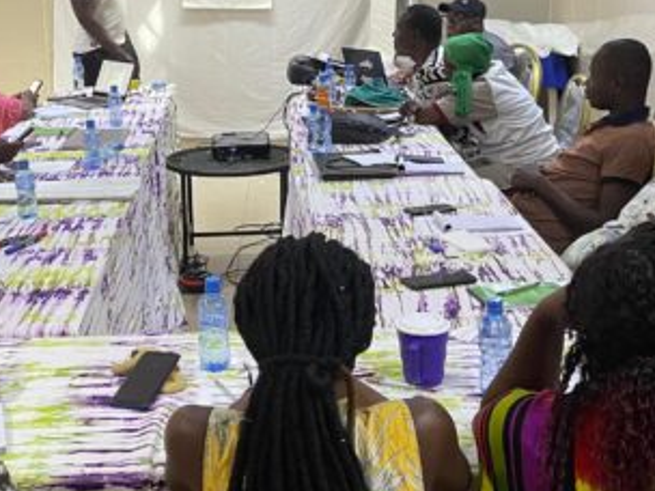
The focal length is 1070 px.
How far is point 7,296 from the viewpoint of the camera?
242 cm

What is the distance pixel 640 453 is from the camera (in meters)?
1.27

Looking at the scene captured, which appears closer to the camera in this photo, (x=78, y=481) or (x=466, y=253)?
(x=78, y=481)

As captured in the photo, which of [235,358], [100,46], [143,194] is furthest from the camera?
[100,46]

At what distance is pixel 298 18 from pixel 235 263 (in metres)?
3.20

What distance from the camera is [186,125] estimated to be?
26.4 feet

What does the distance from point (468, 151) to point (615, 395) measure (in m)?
3.03

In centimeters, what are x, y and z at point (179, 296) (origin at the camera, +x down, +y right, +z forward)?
(21, -63, 456)

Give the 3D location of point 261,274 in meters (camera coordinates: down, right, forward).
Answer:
(0.03, -0.08, 1.31)

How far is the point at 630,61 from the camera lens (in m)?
3.21

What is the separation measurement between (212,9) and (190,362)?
617 centimetres

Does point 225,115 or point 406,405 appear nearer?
point 406,405

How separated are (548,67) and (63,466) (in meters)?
5.66

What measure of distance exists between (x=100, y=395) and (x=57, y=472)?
0.26 metres

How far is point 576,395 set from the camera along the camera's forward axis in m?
1.34

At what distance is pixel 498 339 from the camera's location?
197 cm

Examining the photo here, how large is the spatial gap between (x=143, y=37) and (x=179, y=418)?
6808 millimetres

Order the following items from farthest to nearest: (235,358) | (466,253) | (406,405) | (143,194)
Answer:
1. (143,194)
2. (466,253)
3. (235,358)
4. (406,405)

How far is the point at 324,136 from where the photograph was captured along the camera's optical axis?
4.02 metres

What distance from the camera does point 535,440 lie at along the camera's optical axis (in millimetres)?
1360

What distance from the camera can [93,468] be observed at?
5.23 feet

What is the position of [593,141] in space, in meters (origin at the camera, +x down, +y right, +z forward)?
(-0.33, 0.83, 3.37)

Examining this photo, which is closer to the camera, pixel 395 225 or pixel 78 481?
pixel 78 481
